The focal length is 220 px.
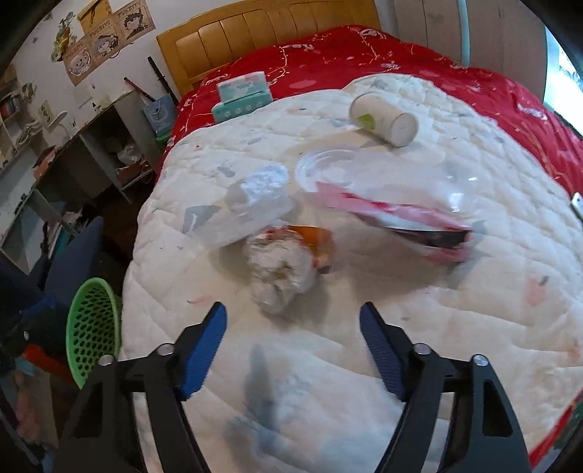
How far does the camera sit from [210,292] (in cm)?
17.9

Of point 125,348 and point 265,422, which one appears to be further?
point 125,348

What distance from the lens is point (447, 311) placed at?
129 millimetres

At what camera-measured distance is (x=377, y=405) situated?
110 millimetres

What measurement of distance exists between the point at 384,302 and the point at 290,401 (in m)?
0.096

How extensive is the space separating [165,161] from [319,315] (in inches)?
19.71

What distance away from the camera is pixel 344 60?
0.817 m

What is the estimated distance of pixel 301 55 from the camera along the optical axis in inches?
36.88

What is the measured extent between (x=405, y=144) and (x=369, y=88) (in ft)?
1.022

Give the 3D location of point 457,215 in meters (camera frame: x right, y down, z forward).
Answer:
(0.167, -0.032, 0.177)

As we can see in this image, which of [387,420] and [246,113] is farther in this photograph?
[246,113]

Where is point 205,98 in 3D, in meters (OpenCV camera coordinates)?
(-0.335, -0.585, 0.693)

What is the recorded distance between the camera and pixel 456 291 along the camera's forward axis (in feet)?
0.437

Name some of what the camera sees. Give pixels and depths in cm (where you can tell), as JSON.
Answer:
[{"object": "white quilt", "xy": [455, 327], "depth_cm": 12.0}, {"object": "crumpled tissue wad", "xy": [280, 274], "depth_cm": 13.6}, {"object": "red blanket", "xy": [473, 87]}]

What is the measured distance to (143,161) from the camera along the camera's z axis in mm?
1266

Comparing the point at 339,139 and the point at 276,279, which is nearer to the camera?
the point at 276,279

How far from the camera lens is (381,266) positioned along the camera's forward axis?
0.171 meters

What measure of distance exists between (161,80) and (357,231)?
6.282 ft
